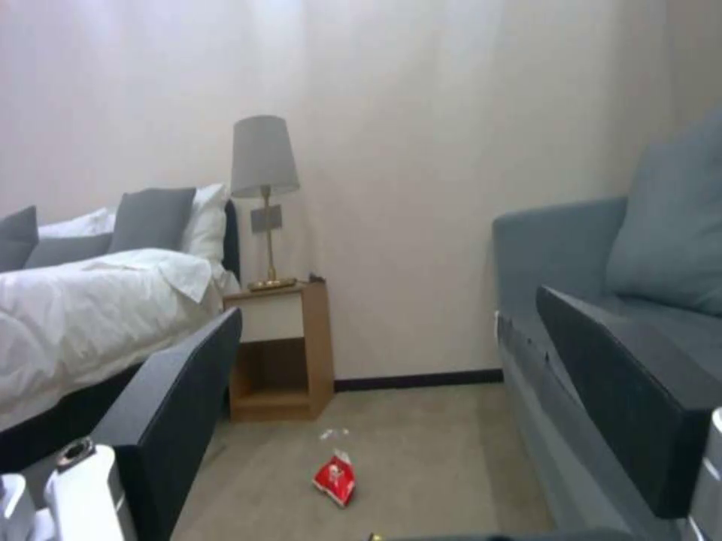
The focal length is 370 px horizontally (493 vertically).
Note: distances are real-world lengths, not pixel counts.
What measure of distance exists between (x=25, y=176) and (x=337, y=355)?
84.48 inches

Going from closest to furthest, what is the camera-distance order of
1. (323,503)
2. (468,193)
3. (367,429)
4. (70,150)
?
(323,503) < (367,429) < (468,193) < (70,150)

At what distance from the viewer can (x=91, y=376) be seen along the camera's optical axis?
1061 mm

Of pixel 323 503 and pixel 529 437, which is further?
pixel 323 503

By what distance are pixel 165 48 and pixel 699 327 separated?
7.994ft

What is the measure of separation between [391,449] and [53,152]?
2.416m

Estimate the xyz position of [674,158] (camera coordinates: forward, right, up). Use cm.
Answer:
(110.2, 94.5, 24.2)

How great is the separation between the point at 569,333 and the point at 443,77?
1811mm

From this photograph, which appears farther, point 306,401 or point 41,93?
point 41,93

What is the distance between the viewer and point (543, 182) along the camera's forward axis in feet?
5.472

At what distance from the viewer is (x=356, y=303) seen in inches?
73.94

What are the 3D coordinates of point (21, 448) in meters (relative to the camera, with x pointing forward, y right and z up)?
(0.907, -0.838, -0.338)

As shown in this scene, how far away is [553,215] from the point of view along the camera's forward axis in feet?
4.931

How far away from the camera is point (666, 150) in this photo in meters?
1.161

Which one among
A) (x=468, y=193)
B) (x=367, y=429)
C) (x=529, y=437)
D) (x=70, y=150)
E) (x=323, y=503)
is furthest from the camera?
(x=70, y=150)

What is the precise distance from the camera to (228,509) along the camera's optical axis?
1.048m

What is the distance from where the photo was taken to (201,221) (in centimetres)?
184.0

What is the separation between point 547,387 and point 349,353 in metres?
1.286

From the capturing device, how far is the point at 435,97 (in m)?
1.764

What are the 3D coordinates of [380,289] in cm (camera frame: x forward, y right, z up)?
(185.1, 10.1, -8.8)

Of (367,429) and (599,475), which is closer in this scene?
(599,475)

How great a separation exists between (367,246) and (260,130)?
65.0cm

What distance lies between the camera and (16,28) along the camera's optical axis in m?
2.248
